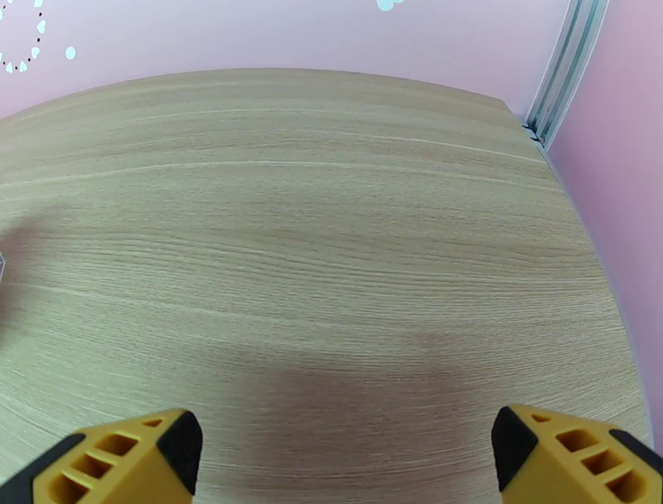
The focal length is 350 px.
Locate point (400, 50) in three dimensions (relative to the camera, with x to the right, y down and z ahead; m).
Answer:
(0.069, -0.252, 0.355)

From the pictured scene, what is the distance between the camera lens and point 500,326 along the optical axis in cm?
19.1

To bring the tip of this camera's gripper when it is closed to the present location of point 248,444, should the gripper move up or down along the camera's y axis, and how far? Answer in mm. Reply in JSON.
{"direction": "down", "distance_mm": 35}

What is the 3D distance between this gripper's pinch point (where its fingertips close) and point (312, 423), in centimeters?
6.7

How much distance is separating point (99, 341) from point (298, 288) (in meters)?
0.123

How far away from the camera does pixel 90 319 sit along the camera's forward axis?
0.162 m

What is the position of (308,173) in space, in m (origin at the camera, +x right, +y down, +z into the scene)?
(-0.025, -0.064, 0.251)

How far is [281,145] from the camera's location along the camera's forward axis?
0.886ft

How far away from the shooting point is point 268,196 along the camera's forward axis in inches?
9.19

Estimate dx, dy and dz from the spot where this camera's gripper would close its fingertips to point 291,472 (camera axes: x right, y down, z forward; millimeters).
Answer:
(-25, 46, 44)

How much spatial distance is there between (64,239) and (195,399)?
0.538 feet

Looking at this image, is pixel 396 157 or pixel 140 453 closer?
pixel 140 453

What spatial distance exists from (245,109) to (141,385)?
0.853ft

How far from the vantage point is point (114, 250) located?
193mm

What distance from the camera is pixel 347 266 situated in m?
0.206

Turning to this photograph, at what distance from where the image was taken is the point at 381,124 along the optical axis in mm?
305

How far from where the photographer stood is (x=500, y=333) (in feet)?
0.617

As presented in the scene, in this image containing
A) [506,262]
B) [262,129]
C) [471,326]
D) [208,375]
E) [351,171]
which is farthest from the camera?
[262,129]

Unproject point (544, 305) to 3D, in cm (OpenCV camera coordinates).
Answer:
(13.5, 3.0, 20.3)

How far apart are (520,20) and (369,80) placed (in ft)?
0.723

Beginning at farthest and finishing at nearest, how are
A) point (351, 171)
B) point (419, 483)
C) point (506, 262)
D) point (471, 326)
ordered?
point (351, 171) → point (506, 262) → point (471, 326) → point (419, 483)

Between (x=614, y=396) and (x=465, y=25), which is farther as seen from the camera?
(x=465, y=25)

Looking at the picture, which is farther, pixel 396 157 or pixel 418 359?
pixel 396 157

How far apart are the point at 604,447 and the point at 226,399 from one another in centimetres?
15.5

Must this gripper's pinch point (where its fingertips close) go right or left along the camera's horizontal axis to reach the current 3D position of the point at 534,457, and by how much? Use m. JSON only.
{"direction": "right", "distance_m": 0.046}

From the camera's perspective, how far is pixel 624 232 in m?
0.269

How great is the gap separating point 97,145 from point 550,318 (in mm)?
412
